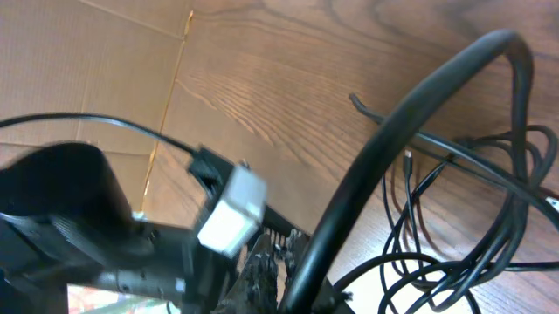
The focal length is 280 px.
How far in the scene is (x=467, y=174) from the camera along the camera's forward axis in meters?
0.295

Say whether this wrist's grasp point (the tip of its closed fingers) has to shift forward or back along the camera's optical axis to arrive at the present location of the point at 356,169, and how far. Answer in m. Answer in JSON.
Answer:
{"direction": "back", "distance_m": 0.027}

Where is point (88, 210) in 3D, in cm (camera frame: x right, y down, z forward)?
(-10.8, 3.2, 16.2)

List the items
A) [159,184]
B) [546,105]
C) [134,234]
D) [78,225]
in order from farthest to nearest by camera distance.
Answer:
[159,184]
[546,105]
[134,234]
[78,225]

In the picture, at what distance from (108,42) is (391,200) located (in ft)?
2.566

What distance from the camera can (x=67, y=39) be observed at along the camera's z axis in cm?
68.4

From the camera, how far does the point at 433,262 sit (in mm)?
307

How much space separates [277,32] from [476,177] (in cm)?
41.2

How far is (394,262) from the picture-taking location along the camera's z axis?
0.338 meters

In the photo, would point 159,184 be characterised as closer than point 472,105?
No

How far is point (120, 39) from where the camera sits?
2.460 ft

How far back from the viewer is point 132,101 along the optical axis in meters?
0.830

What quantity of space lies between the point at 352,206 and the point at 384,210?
12.57 inches

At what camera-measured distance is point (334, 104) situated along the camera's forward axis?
0.428 m

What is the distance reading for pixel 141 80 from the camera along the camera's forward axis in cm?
82.3

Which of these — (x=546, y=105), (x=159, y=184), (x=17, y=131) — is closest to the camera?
(x=546, y=105)

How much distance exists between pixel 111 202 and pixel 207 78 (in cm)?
59.7

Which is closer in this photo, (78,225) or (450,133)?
(78,225)

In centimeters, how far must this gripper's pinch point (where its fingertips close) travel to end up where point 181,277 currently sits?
14.0

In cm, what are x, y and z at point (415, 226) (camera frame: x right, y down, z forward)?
(16.0, 8.2, 32.6)

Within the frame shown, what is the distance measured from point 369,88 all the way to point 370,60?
40mm

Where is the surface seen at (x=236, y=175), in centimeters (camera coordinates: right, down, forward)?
(-2.7, 1.3, 18.6)

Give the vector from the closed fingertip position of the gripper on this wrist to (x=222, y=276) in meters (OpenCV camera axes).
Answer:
(-0.040, 0.054, 0.113)

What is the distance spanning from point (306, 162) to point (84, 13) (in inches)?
26.27

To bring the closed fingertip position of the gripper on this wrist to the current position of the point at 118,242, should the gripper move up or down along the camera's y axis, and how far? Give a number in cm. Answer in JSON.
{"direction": "down", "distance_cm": 2.2}

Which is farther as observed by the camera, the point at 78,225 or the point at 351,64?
the point at 351,64

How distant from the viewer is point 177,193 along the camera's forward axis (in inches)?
30.96
